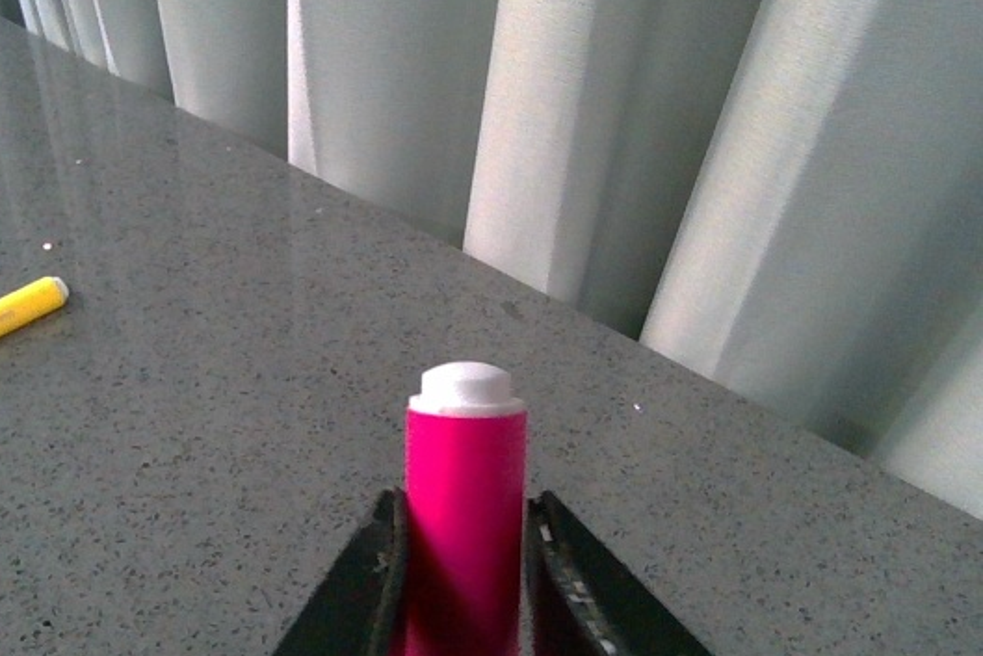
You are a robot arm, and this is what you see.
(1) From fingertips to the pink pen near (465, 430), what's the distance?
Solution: 0.018m.
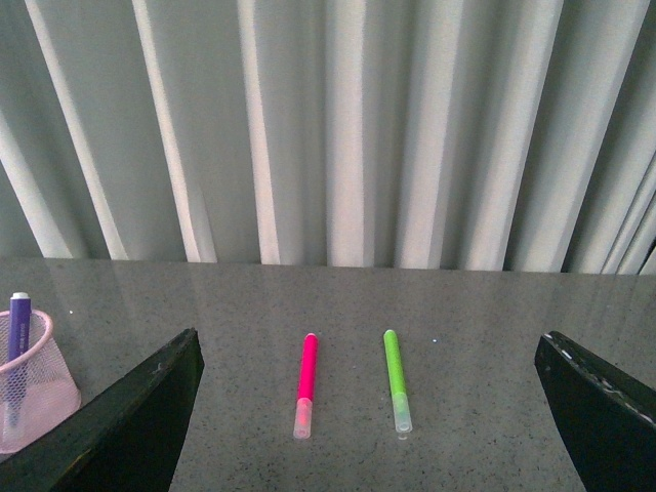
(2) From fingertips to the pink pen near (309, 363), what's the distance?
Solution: 0.368m.
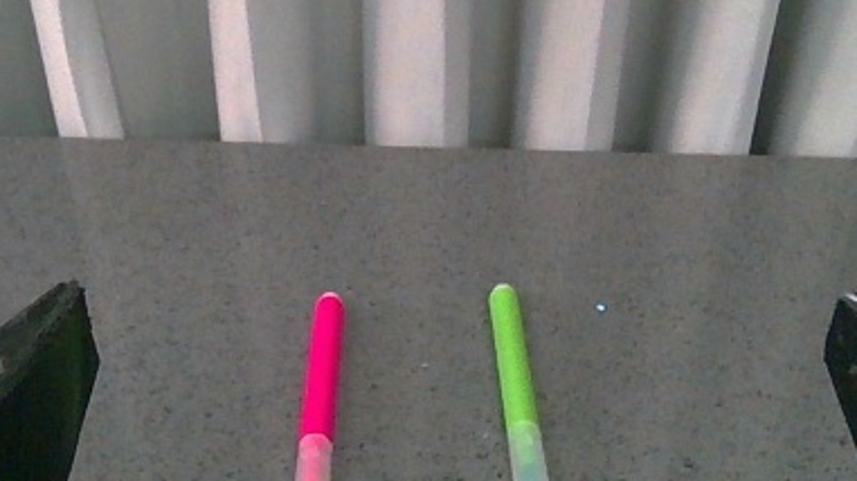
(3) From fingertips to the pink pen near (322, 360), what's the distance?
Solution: 0.367m.
